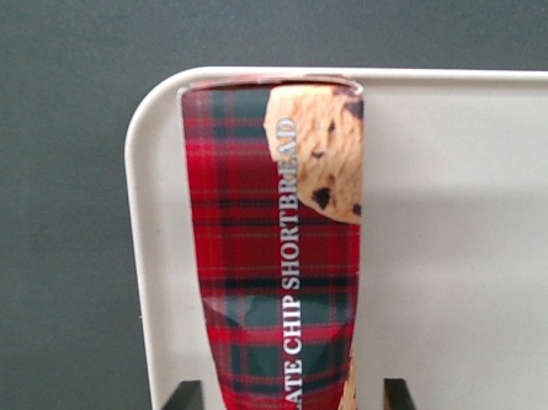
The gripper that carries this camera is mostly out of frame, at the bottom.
Which vertical adjustment, up or down in the camera picture, aims the jaws straight at the red cookie box near (277,271)?
Options: down | up
up
Which vertical adjustment, up or down in the camera picture, aims the jaws straight at the cream-white tray near (541,285)?
Options: down | up
up
is the cream-white tray near (541,285) more right than the gripper fingers
Options: Yes | No
Yes
